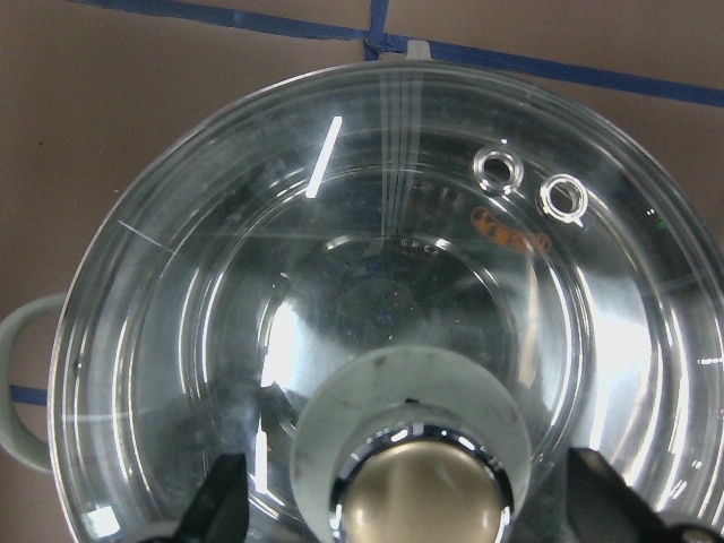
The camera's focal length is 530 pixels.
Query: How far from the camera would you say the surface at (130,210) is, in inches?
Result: 7.0 inches
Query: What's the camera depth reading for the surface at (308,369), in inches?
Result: 10.8 inches
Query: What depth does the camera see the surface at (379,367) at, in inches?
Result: 5.9 inches
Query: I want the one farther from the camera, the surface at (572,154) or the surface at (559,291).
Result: the surface at (559,291)
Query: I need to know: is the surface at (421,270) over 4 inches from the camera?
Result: yes
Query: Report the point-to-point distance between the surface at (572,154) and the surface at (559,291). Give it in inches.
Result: 3.4 inches
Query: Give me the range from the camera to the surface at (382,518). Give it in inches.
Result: 4.9 inches
